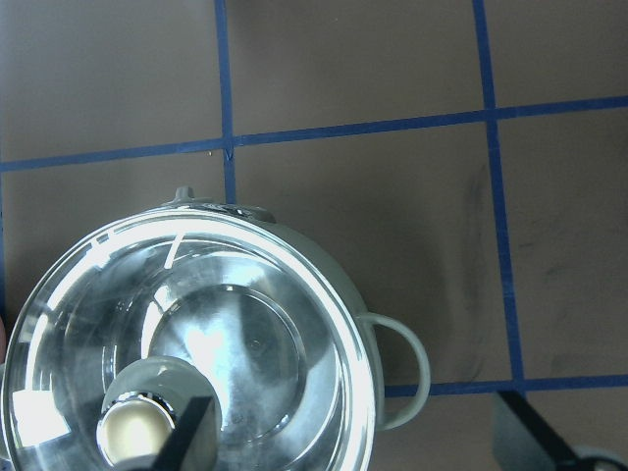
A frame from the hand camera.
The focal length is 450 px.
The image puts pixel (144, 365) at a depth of 25.0 centimeters.
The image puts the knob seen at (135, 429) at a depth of 22.1 centimeters.
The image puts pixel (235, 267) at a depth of 35.7 centimeters.
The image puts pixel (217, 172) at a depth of 42.9 centimeters.
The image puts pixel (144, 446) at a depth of 22.1 centimeters.
